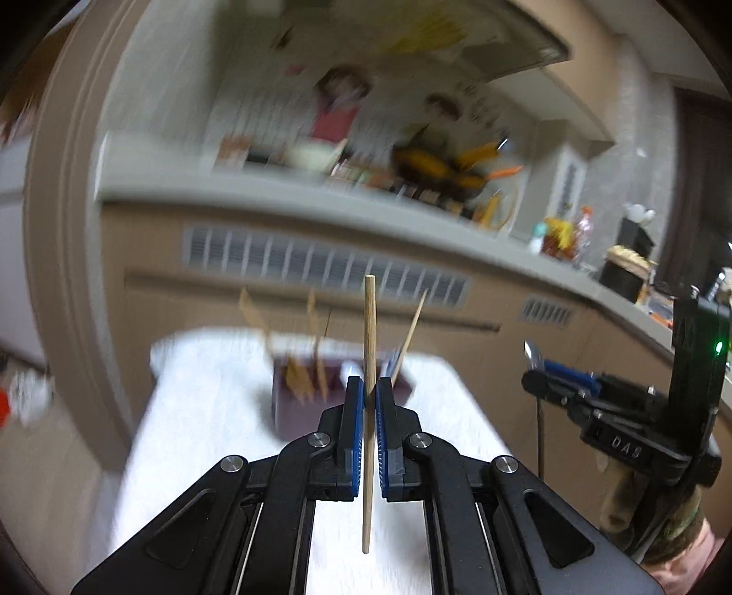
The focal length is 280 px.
<question>Less than 30 centimetres from the camera: is that where the surface at (606, 367) is?</question>
<answer>no</answer>
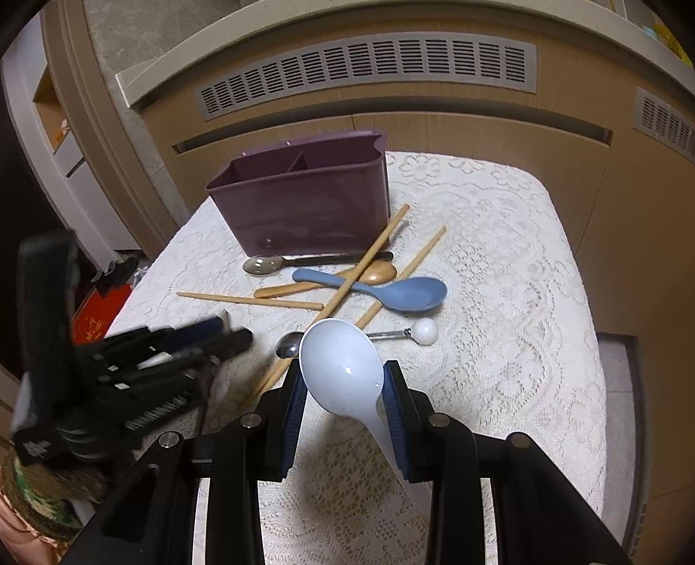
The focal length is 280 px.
<question>Less than 11 centimetres from the camera: is that where the surface at (473, 292) is?</question>
<answer>no</answer>
